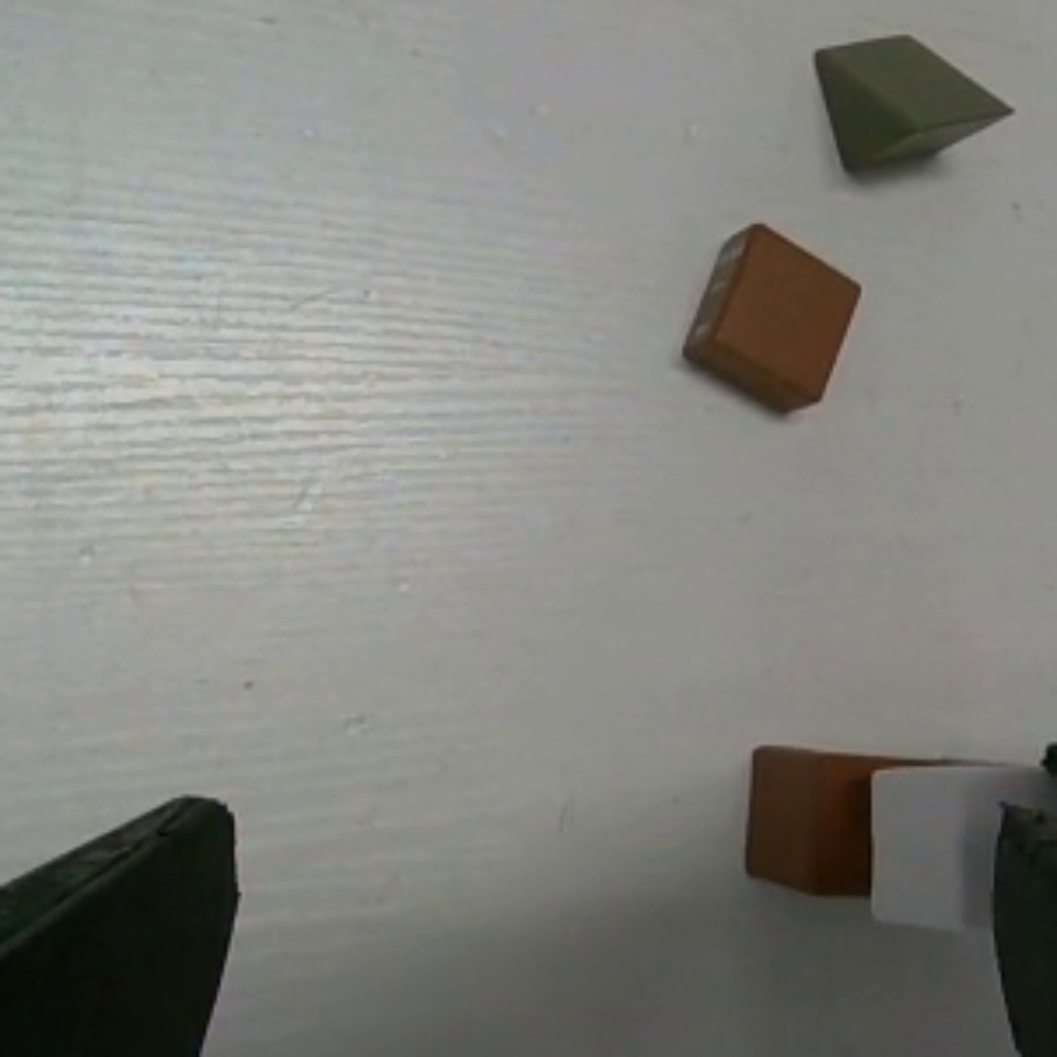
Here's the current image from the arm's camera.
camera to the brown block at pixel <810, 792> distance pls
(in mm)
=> 288 mm
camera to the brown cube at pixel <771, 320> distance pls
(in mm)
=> 296 mm
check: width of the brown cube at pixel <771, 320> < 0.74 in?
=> no
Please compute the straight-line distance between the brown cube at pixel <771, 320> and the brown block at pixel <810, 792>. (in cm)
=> 10.2 cm
